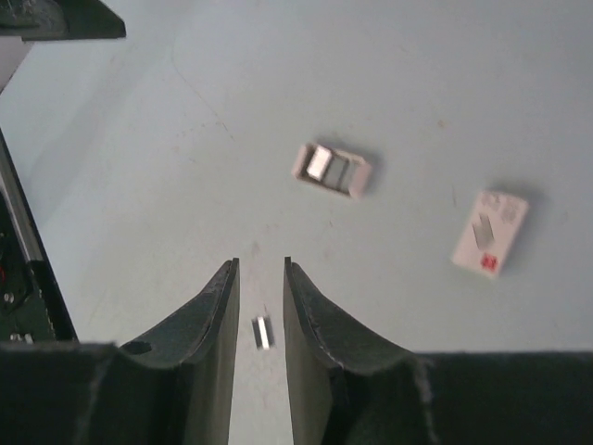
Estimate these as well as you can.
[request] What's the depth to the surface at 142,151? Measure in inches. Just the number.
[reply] 17.7
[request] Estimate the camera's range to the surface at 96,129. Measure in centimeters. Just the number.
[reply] 49.2
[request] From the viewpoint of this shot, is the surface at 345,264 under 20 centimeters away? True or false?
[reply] False.
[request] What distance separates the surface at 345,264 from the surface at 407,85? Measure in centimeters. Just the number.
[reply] 15.3
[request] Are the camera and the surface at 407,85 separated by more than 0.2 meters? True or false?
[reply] True.
